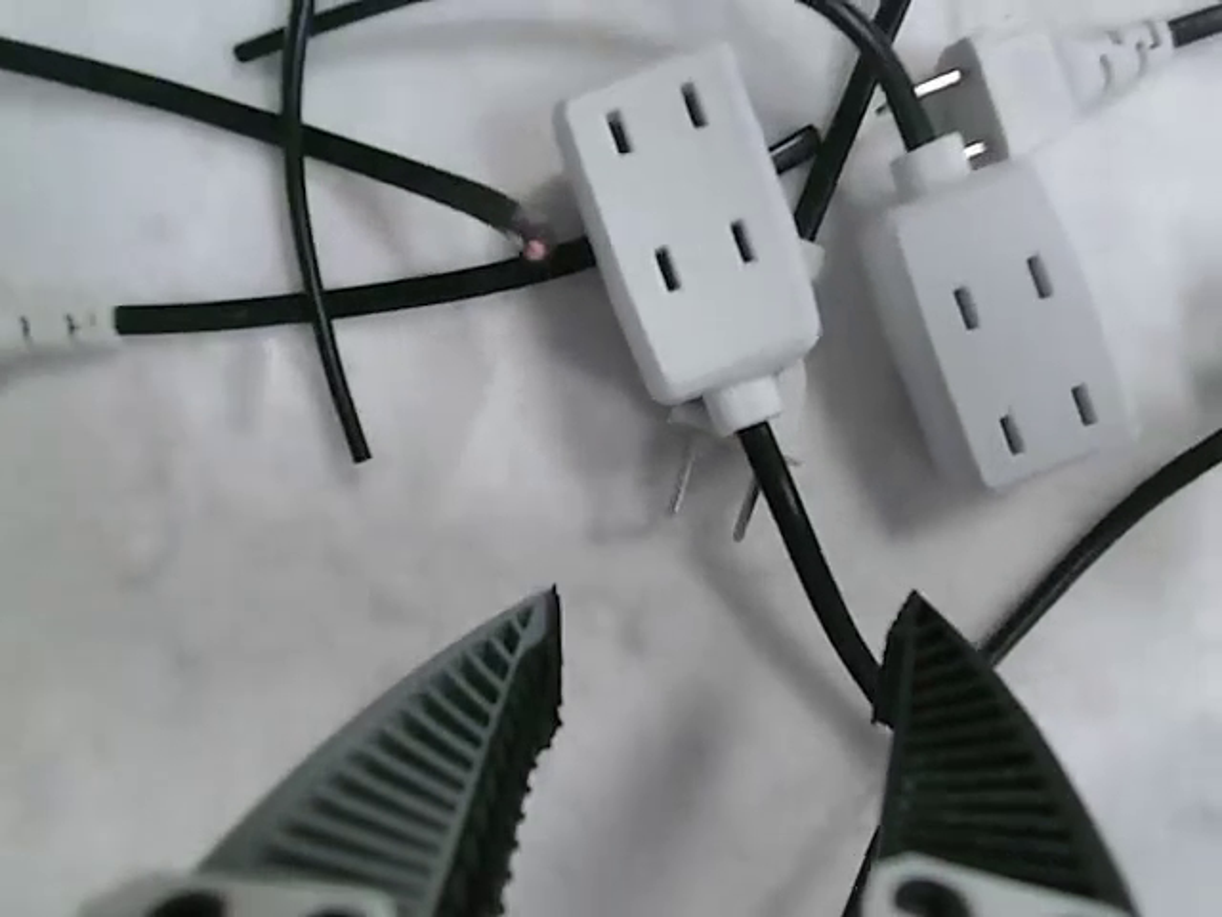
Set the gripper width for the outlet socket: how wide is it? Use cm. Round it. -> 3
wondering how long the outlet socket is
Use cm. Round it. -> 5
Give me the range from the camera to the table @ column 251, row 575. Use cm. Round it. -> 16
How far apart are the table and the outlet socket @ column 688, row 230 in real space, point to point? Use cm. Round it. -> 10
